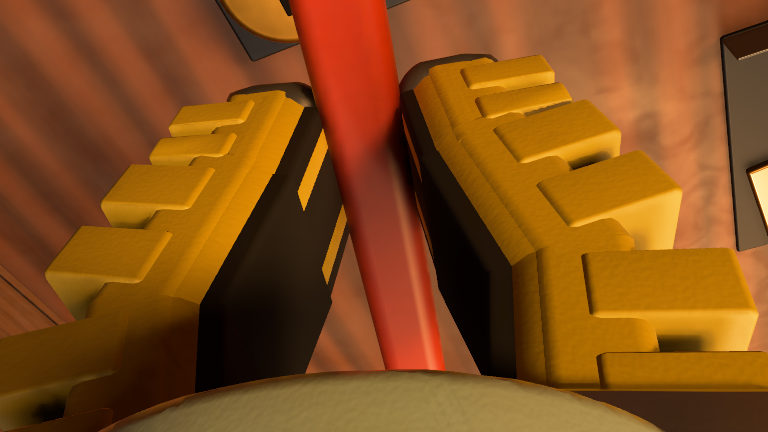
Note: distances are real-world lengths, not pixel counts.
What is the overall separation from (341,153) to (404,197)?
0.015 m

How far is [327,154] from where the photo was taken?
0.116m

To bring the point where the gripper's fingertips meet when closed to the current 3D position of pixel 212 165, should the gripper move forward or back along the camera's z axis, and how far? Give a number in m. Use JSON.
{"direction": "back", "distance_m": 0.019}

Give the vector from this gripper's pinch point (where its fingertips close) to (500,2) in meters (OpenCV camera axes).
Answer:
(0.064, -0.107, 0.239)

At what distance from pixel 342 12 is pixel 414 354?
0.082 m

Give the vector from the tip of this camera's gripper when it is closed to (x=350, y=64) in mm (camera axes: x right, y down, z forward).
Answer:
(-3, -17, -15)

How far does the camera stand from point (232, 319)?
83 mm

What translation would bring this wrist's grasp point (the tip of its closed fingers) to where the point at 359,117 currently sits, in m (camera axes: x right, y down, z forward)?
(-0.002, -0.010, -0.008)

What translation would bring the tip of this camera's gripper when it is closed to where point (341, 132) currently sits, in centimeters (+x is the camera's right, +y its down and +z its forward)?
(-0.5, -0.8, -0.7)

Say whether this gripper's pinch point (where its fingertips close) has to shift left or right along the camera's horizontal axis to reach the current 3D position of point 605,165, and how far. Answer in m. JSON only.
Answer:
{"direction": "right", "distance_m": 0.030}

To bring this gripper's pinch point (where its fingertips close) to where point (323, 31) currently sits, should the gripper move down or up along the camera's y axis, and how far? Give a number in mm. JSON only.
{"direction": "up", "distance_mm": 21}

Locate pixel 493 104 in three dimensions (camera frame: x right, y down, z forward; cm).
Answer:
(1.6, -1.6, 9.9)

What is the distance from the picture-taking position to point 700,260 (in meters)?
0.071

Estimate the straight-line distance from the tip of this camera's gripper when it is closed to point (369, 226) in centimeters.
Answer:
1.1

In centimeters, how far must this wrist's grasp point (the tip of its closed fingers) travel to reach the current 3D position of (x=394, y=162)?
0.5

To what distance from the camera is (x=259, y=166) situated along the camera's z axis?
0.099 metres

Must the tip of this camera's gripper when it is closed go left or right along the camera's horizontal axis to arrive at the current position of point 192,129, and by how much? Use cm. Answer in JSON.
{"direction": "left", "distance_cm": 2.9}

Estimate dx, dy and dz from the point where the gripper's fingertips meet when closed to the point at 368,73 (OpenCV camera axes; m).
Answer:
(0.000, -0.016, -0.014)

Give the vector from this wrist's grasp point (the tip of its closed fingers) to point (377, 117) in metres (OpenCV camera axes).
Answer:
(0.001, -0.010, -0.008)
